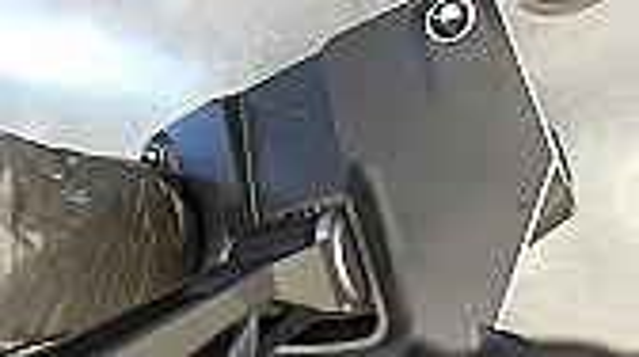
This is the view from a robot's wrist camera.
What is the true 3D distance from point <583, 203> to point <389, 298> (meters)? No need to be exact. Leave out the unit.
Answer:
0.43
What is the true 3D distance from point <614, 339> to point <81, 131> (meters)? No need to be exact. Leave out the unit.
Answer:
1.44
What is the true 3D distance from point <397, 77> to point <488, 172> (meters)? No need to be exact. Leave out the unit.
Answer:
0.16
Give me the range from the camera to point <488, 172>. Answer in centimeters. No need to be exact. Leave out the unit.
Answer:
39
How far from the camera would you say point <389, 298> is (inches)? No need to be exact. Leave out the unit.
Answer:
16
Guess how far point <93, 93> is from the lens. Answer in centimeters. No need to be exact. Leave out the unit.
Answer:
110
